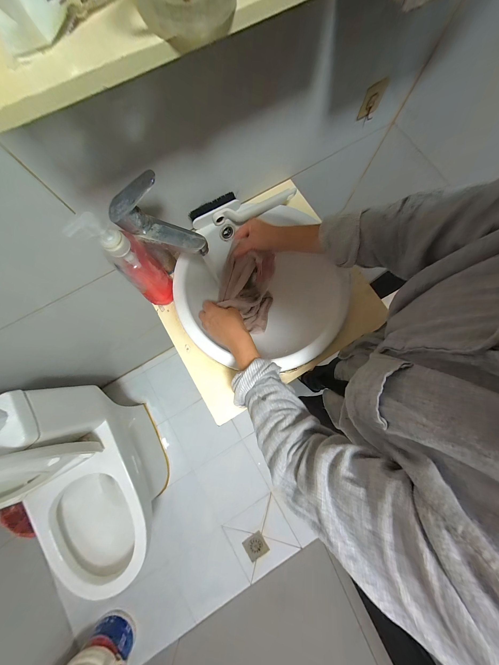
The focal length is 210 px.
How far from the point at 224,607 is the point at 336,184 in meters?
2.018

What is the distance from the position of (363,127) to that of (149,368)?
132.2 cm

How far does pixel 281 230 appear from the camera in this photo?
407 mm

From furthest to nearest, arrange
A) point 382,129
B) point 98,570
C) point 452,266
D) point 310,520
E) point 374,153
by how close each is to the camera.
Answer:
point 98,570, point 374,153, point 382,129, point 452,266, point 310,520

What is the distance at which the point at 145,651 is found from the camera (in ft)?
3.317

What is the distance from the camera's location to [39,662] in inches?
34.34

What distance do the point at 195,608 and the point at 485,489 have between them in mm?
1713

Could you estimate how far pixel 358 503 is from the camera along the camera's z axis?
0.174 metres

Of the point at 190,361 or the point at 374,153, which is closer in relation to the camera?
the point at 190,361

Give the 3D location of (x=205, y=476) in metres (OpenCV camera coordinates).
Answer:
(-0.255, 0.828, 1.223)

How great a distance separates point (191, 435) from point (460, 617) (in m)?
1.350

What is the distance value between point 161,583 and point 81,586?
59.8 centimetres

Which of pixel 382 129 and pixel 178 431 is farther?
pixel 178 431

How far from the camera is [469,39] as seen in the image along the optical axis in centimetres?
42.6

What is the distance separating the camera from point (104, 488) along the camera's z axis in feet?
3.041

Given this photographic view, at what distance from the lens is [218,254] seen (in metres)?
0.541

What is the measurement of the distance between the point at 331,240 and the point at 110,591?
1.257 metres

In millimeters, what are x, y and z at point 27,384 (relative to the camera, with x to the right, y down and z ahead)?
(-817, 190, 785)

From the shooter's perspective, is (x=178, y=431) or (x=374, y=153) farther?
(x=178, y=431)

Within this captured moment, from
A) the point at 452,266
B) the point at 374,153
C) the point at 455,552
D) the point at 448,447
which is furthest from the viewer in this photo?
the point at 374,153

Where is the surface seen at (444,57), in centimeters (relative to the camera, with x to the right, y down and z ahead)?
(40.8, -57.7, 44.7)

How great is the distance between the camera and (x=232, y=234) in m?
0.513

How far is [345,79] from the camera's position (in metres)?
0.369
